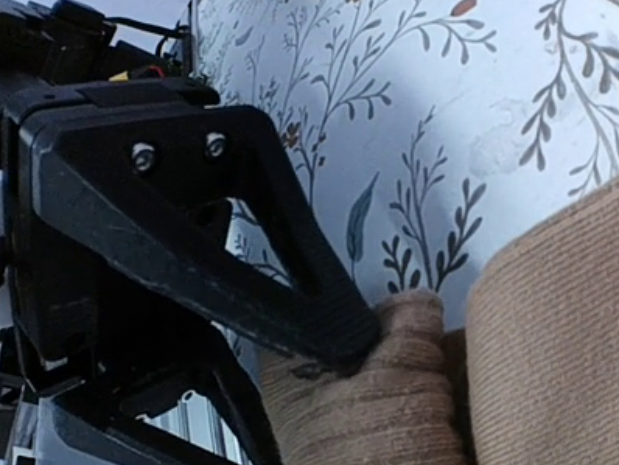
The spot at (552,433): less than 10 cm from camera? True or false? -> true
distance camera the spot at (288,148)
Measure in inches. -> That's 8.8 in.
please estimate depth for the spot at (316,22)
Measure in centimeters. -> 24.9 cm from the camera.
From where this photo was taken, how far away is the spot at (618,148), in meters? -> I'd estimate 0.097 m.
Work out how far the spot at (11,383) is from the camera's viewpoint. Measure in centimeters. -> Depth: 301.6 cm.
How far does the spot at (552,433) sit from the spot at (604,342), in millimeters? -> It comes to 17 mm.
